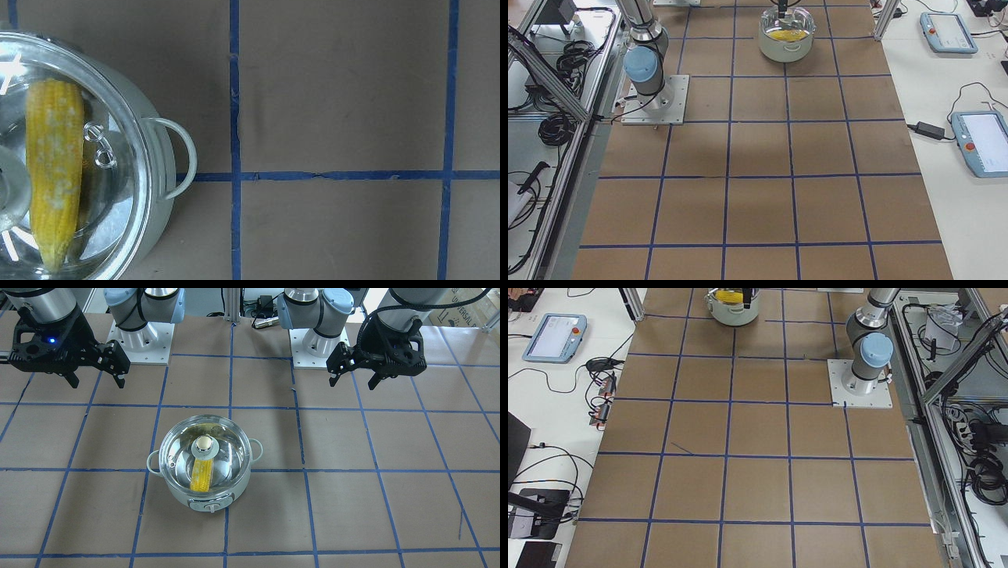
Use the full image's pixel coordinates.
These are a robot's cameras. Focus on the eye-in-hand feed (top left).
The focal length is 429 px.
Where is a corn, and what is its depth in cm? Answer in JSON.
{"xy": [55, 181], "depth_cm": 39.2}
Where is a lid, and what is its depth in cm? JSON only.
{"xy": [119, 256], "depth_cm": 36.6}
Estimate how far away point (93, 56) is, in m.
0.47
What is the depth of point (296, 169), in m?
0.48
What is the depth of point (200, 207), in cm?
48.6
